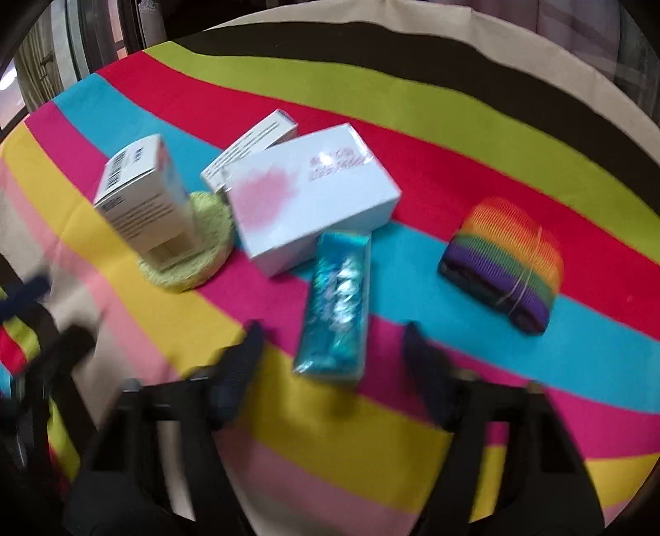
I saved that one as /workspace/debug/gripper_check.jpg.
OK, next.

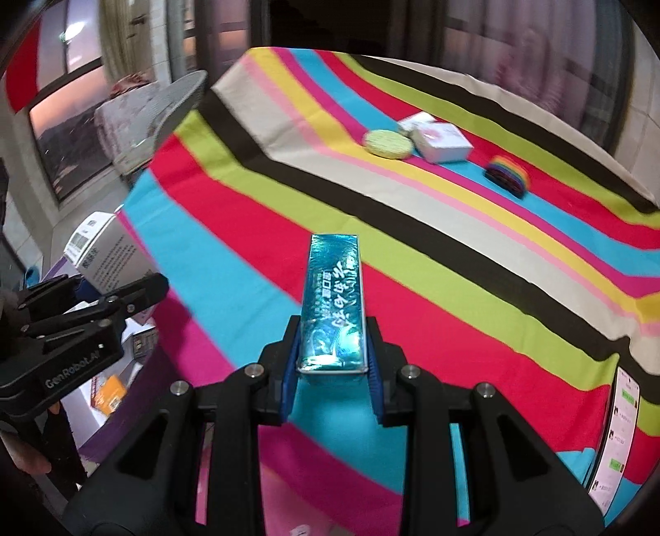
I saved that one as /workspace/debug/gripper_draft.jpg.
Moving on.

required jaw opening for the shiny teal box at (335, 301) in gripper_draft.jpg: 2.6 cm.
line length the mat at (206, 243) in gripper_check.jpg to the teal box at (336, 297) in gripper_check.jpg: 9.2 cm.
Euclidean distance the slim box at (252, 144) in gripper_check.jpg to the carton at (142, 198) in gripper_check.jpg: 8.3 cm.
